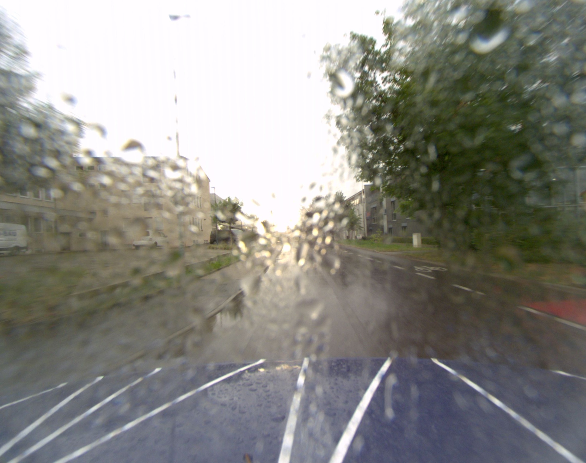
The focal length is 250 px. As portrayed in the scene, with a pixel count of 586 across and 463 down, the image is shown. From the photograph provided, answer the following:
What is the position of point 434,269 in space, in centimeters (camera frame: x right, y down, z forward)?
(537, 143, 899)

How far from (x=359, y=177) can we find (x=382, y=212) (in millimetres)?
24212

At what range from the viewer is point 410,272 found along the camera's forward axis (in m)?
8.83

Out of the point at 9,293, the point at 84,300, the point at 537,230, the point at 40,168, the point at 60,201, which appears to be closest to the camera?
the point at 84,300

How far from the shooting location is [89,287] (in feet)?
22.1

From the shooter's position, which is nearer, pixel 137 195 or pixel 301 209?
pixel 137 195

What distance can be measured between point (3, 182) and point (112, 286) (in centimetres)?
306

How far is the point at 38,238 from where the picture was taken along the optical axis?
87.1 ft

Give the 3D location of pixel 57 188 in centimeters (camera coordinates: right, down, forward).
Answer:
(-548, -100, 618)

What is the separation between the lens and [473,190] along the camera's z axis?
410 inches

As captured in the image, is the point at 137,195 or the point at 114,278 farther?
the point at 137,195

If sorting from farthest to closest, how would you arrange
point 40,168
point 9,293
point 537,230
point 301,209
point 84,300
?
point 301,209 → point 537,230 → point 9,293 → point 40,168 → point 84,300

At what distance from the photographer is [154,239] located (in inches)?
1049

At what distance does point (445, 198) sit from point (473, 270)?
4206mm

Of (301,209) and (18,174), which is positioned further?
(301,209)

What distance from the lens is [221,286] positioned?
329 inches

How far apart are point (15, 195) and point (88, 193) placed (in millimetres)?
32099

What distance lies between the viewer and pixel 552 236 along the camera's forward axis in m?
6.88

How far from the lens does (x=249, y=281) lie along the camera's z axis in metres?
9.23

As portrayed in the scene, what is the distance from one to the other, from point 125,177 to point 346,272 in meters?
32.4

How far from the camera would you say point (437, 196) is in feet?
31.9

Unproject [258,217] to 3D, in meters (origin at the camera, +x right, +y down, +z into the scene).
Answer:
(-5.17, -2.25, 39.69)

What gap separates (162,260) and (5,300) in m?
8.93
